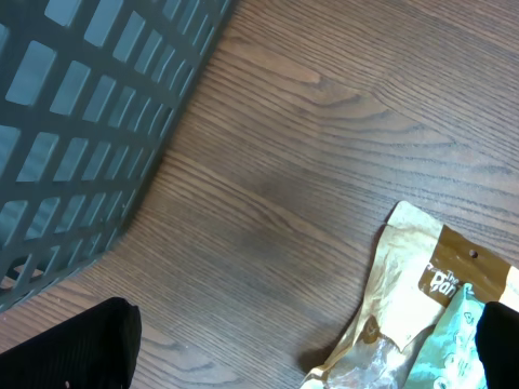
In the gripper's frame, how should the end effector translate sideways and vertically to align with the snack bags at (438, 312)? 11 centimeters right, then 14 centimeters down.
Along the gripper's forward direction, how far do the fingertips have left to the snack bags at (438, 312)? About 14 centimeters.
